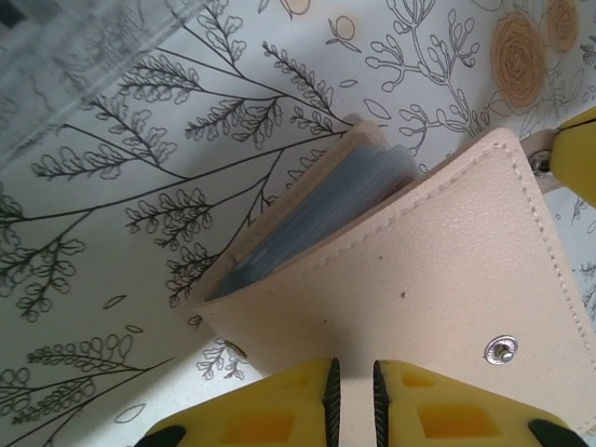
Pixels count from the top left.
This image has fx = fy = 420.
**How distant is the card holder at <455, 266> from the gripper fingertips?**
Around 33 millimeters.

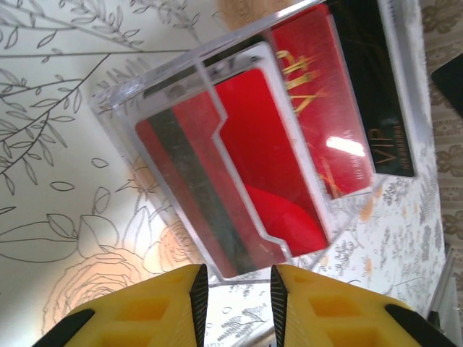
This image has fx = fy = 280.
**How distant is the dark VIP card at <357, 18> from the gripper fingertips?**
Around 107 millimeters.

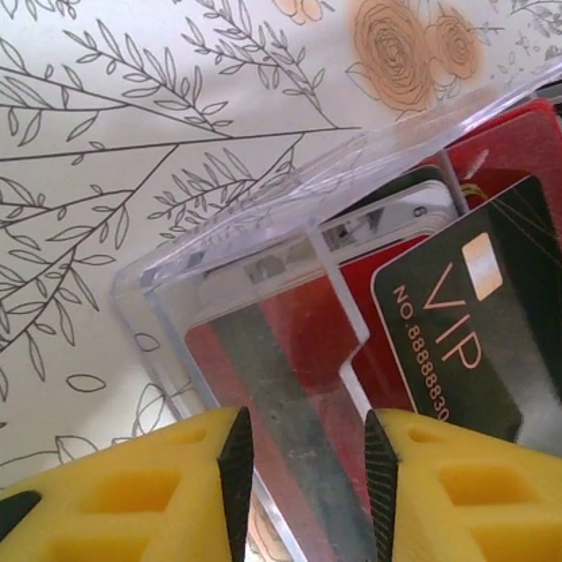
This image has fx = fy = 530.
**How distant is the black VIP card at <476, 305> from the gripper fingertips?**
Around 37 millimeters.

